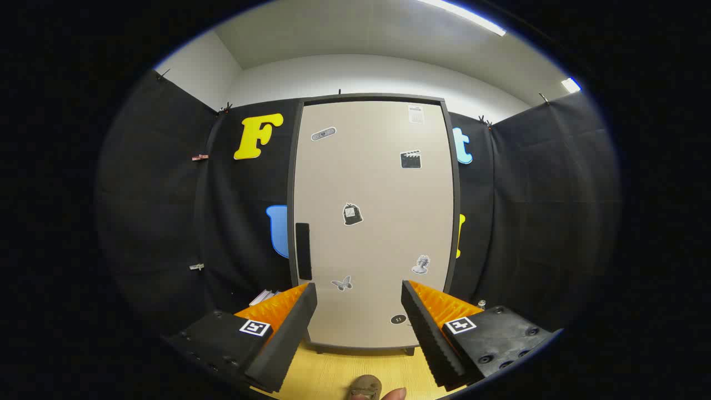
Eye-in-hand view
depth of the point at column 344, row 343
43.0 centimetres.
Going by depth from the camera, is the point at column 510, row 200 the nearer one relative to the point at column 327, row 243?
No.
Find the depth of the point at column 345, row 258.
42.5 centimetres.
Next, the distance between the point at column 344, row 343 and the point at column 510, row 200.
120.9 centimetres.
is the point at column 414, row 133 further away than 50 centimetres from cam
No.
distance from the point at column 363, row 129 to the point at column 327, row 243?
33.5 centimetres.
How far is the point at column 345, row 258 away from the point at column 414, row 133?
40.1 centimetres.
